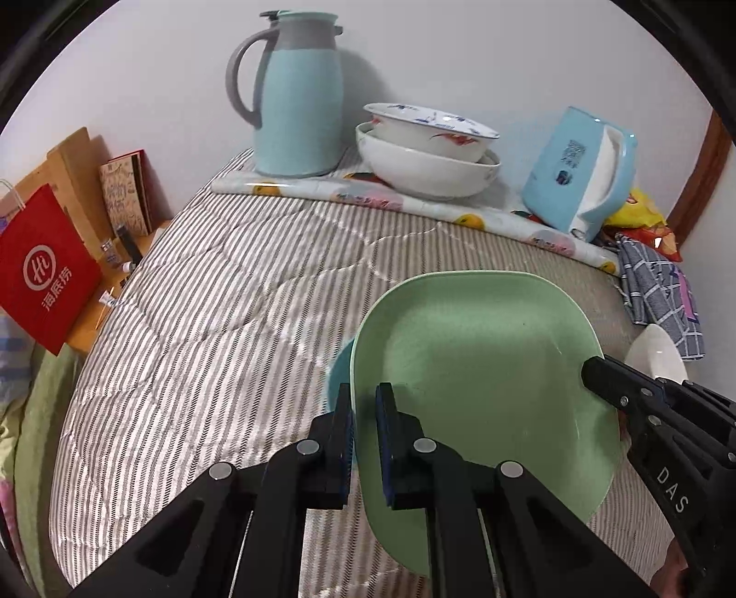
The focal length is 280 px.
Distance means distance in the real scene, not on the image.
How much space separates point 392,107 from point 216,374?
412mm

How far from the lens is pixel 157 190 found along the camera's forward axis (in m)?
0.49

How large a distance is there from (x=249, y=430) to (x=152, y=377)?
97mm

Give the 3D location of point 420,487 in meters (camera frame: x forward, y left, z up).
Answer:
(0.067, -0.016, -0.046)

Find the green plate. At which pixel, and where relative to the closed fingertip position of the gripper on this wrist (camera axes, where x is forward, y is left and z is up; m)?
[483,368], offset (0.015, -0.067, 0.008)

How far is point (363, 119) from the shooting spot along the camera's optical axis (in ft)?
1.24

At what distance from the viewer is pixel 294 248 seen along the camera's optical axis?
265mm

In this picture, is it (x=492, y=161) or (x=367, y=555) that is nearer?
(x=367, y=555)

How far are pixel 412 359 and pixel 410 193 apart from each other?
240 mm

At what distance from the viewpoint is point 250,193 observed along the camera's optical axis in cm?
31.0

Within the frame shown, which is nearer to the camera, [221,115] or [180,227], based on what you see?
[180,227]

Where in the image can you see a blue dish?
(338, 373)

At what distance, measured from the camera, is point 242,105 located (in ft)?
0.80

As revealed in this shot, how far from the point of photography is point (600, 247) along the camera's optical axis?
12.03 inches

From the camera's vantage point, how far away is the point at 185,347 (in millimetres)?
195

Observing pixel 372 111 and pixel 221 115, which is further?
pixel 221 115

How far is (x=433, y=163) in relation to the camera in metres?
0.25

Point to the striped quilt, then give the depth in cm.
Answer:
(207,322), 21.0 cm

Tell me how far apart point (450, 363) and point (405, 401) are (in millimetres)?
33

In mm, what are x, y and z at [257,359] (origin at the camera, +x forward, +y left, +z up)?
(197, 78, -29)
